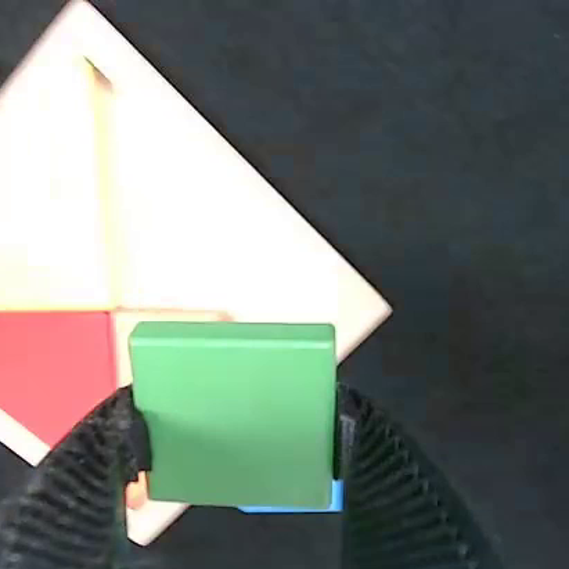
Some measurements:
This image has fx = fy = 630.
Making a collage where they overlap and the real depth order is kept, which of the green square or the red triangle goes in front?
the green square

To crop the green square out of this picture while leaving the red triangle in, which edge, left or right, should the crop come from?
right

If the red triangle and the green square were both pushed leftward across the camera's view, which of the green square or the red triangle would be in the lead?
the red triangle

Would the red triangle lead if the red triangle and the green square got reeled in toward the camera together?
no

